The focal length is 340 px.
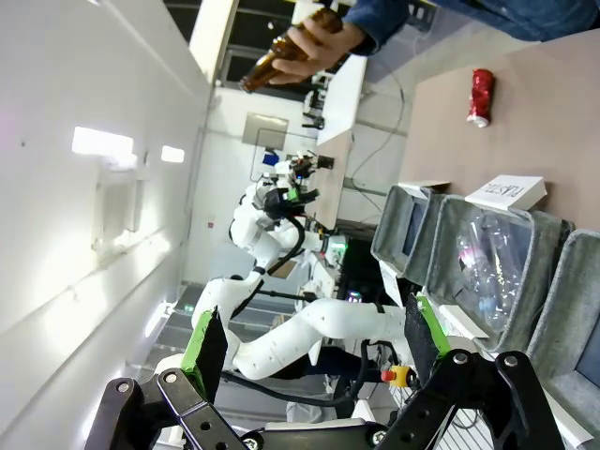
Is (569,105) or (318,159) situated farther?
(318,159)

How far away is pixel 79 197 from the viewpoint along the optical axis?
2.099 metres

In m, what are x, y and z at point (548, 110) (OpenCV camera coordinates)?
(0.446, -0.217, 0.467)

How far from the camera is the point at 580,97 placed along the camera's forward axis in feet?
1.270

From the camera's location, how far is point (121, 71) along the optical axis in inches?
90.79

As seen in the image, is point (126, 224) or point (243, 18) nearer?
point (126, 224)

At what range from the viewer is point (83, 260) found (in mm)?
2270

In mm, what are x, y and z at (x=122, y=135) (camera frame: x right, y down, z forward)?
(-1546, -834, 2627)

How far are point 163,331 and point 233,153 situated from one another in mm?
3016

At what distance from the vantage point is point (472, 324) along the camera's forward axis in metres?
0.536

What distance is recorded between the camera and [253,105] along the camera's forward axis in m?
5.479

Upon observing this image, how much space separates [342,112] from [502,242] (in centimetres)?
177.1

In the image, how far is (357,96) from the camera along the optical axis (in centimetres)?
182.9

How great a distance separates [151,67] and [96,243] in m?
1.767

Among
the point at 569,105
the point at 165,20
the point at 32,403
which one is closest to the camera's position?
the point at 569,105

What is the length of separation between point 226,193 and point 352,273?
391.0cm

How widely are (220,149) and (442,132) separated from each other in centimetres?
500.7

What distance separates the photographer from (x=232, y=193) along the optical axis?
18.112 ft

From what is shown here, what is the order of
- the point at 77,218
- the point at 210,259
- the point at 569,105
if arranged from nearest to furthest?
the point at 569,105 → the point at 77,218 → the point at 210,259

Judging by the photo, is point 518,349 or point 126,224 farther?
point 126,224

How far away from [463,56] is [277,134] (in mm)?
3832

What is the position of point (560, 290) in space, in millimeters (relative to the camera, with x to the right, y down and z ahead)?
(331, 75, 339)

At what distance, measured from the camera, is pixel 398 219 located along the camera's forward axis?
98.7 cm
